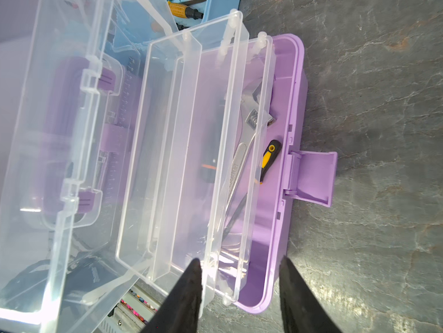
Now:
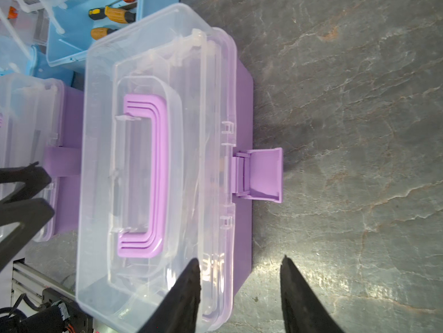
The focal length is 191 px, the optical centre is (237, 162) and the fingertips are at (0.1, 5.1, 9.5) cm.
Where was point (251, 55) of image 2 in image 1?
[308, 58]
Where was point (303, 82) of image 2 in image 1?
[362, 90]
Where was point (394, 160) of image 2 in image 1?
out of view
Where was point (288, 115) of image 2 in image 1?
[342, 121]
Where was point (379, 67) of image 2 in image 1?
out of view
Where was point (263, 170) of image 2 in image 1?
[314, 172]
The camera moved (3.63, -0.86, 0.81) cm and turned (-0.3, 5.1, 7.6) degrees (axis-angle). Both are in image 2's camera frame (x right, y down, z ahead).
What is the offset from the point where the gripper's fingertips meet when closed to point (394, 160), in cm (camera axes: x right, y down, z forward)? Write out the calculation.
Match in image 1: out of view, so can't triangulate
Depth by eye ≈ 18.6 cm
Right of the camera = (x - centre x) * depth / focal length = (394 - 237) * 18.6 / 191 = 15.3 cm
Down from the camera = (y - centre y) * depth / focal length = (160 - 162) * 18.6 / 191 = -0.2 cm
From the fingertips = (right, down, depth) - fingertips = (15.3, -0.2, 18.6) - (0.1, 5.1, 9.5) = (15.2, -5.3, 9.1) cm
Is that point where the fingertips would close? no
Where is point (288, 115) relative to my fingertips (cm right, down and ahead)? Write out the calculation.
Match in image 1: (342, 121)
Lens distortion: small
Without the rotation = (342, 121) rotated by (0.3, -5.1, -7.6) degrees = (315, 110)
Disparity in x = 315 - 288 = 27 px
Pixels from centre = 315 - 237 = 78 px
Depth = (focal length * move right - pixels from centre * move ahead) / disparity = (191 * 3.63 - 78 * 0.81) / 27 = (693.33 - 63.18) / 27 = 630.15 / 27 = 23.3 cm
Right of the camera ≈ 6.2 cm
Down from the camera ≈ -5.4 cm
From the fingertips = (right, down, depth) - fingertips = (6.2, -5.4, 23.3) - (0.1, 5.1, 9.5) = (6.1, -10.5, 13.8) cm
Is that point where the fingertips would close? no
